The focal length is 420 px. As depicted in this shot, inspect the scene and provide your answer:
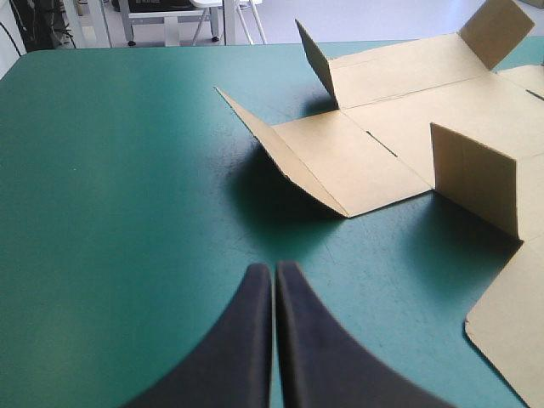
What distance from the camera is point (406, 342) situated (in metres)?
0.304

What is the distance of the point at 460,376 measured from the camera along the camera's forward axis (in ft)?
0.937

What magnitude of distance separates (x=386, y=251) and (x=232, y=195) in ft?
0.518

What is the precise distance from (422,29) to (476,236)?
2559 millimetres

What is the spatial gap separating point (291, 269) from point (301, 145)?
39.4cm

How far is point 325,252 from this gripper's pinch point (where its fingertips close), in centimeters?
25.5

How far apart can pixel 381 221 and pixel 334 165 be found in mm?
95

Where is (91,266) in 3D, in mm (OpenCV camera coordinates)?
(-148, 70, 354)

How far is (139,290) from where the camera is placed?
33.6 cm

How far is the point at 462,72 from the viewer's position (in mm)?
650

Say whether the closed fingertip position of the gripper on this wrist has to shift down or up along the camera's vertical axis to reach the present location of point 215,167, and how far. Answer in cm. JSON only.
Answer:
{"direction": "up", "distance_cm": 4.9}

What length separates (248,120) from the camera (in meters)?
0.437

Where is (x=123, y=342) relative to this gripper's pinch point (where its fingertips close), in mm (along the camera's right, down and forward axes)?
(-105, 82, 182)

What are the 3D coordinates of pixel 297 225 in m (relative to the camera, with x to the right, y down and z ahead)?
(0.028, 0.040, 0.394)

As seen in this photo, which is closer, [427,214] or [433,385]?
[433,385]

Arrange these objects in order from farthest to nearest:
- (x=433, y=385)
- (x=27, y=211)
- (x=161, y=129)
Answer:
1. (x=161, y=129)
2. (x=27, y=211)
3. (x=433, y=385)

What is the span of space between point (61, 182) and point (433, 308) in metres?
0.373

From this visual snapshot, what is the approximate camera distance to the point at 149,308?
0.323 m

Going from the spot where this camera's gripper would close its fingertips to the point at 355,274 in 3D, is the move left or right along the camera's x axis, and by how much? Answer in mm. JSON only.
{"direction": "right", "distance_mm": 71}

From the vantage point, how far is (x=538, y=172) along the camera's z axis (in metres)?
0.463

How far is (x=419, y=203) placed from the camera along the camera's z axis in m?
0.420

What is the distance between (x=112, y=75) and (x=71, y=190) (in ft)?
0.890

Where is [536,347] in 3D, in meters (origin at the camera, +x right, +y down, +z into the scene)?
(0.192, 0.118, 0.303)

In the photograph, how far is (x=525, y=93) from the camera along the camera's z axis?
604mm

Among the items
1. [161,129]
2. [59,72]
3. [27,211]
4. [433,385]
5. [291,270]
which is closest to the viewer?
[291,270]

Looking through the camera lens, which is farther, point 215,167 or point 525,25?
point 525,25
